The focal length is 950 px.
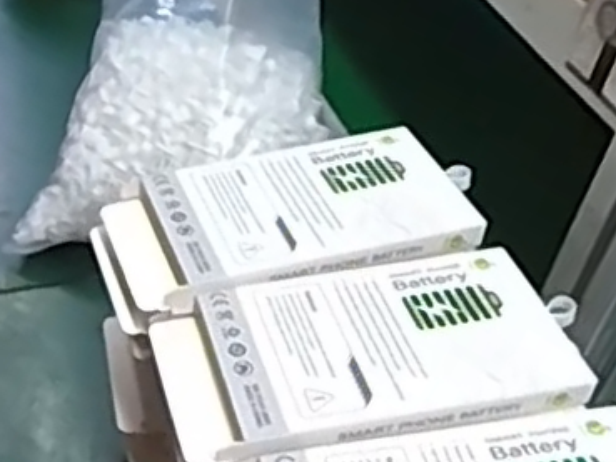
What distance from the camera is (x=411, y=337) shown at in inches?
15.00

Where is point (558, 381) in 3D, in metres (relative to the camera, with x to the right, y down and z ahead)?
(0.089, 0.056, 0.374)

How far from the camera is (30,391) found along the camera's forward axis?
0.538 meters

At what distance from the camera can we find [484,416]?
365 mm

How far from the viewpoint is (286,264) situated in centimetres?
40.2

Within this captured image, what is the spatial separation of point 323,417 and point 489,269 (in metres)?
0.108

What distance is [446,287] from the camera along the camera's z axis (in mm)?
404

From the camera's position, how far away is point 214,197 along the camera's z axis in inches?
16.86

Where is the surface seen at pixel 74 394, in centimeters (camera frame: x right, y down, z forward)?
(-13.8, 9.7, 54.5)

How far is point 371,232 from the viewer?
419 mm

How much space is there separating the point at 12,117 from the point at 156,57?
203 mm

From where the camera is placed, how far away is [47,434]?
0.517 metres

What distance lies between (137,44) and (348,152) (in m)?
0.216

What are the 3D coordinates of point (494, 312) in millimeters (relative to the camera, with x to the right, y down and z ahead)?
(71, 33, 396)

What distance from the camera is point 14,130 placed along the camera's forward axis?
0.741m
